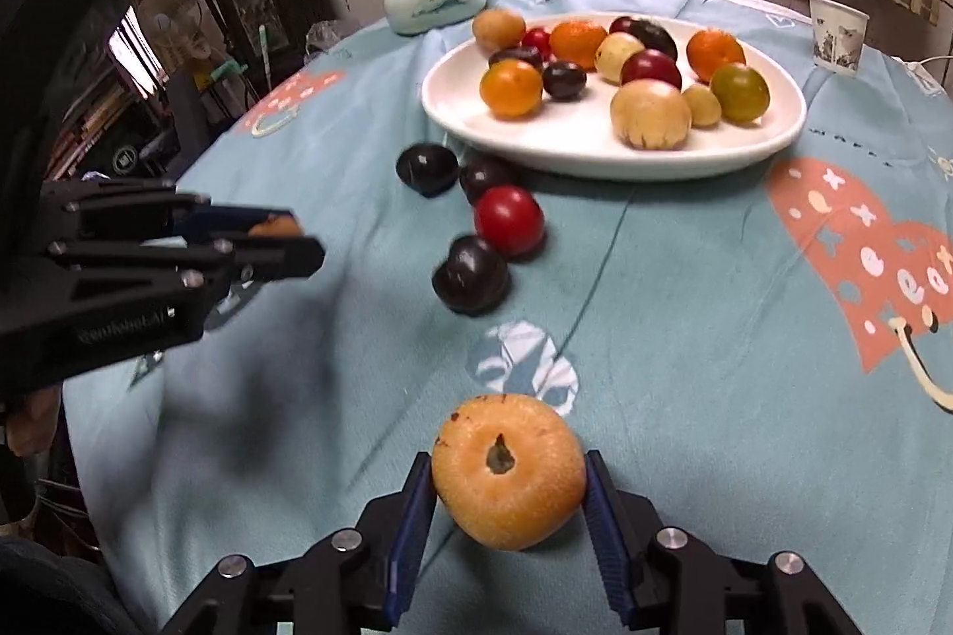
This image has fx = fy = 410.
(1) Width of the larger tan fruit near x=507, y=460 please. I need it in mm.
Solution: 40
(2) what depth is the white plate at
I need it in mm.
Solution: 236
